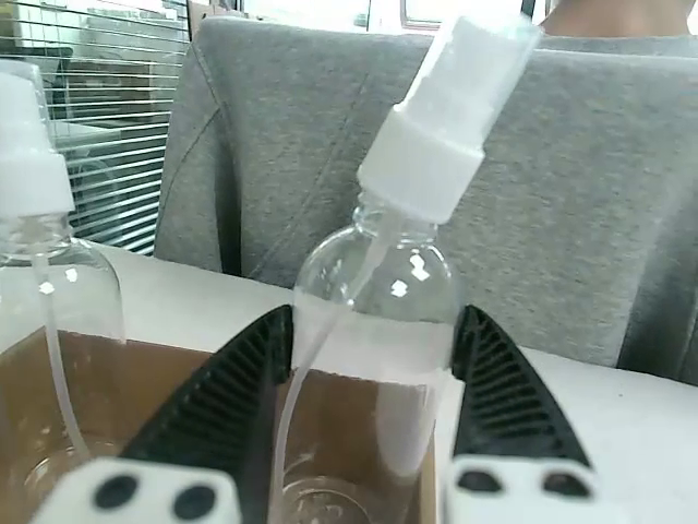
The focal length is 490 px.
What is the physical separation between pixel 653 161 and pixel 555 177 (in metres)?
0.046

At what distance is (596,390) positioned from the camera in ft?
0.950

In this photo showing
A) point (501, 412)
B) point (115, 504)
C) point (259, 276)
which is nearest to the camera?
point (115, 504)

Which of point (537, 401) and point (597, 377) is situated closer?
point (537, 401)

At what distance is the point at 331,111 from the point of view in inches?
12.29

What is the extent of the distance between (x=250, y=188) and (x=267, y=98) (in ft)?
0.216

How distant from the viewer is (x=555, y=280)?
27.5 cm

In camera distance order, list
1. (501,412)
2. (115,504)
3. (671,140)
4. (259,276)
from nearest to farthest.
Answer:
1. (115,504)
2. (501,412)
3. (671,140)
4. (259,276)

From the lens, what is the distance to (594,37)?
357 millimetres

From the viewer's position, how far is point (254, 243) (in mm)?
381

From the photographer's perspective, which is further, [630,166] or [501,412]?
[630,166]

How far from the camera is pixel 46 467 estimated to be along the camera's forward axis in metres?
0.182

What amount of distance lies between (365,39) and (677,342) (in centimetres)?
25.3

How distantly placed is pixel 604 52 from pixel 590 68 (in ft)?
0.429

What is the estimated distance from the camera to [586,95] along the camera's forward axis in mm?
251

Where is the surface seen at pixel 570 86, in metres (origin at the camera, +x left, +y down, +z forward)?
(-0.108, -0.090, 0.253)

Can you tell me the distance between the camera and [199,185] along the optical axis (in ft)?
1.319

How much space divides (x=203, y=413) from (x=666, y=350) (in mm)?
288

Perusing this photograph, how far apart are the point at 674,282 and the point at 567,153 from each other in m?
0.095

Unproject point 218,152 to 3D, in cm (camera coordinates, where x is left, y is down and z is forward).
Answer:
(11.3, -8.8, 39.5)

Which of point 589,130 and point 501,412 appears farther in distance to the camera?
point 589,130

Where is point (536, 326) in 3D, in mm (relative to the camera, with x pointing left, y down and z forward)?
(-103, 37, 286)

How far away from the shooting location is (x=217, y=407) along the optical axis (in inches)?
3.66
